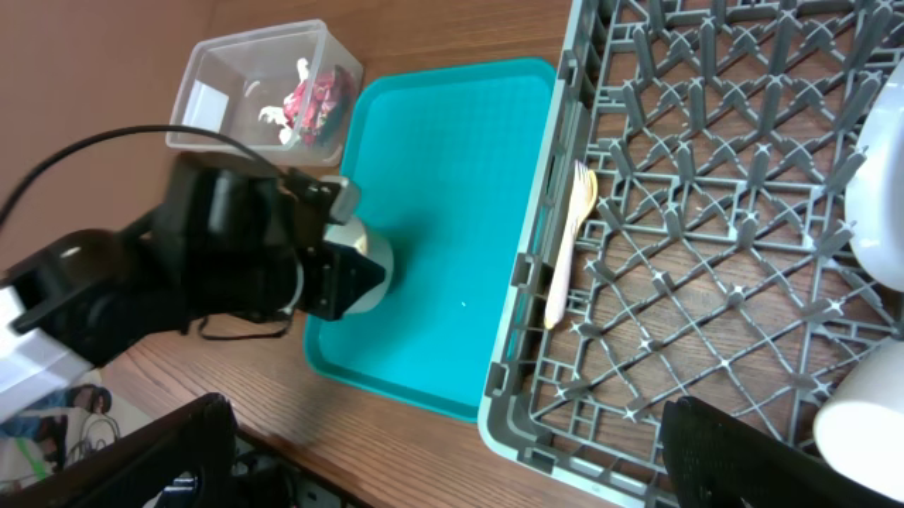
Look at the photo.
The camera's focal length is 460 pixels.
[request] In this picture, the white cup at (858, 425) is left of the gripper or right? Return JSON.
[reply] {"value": "right"}
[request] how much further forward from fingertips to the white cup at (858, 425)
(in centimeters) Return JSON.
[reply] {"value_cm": 12.2}
